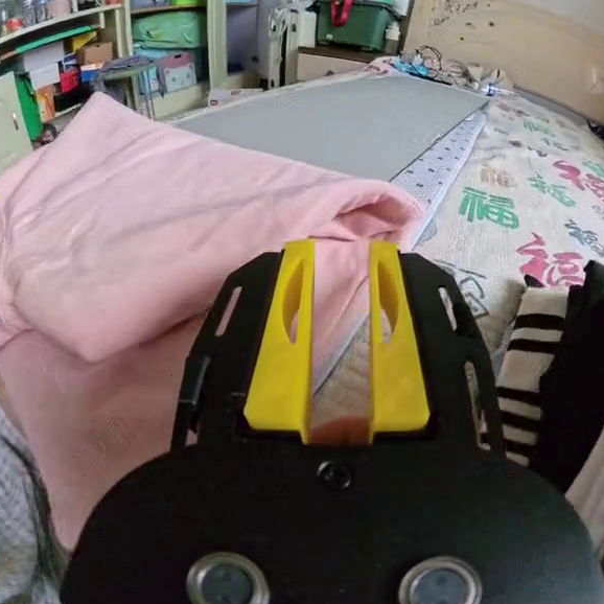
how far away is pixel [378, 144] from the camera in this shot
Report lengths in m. 0.477 m.
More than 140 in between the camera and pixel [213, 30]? No.
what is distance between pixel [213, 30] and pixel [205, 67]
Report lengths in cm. 40.7 cm.
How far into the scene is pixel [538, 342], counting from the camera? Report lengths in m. 0.170 m.
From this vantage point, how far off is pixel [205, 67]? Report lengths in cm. 199.9 cm.
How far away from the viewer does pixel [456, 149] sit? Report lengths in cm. 49.8 cm.
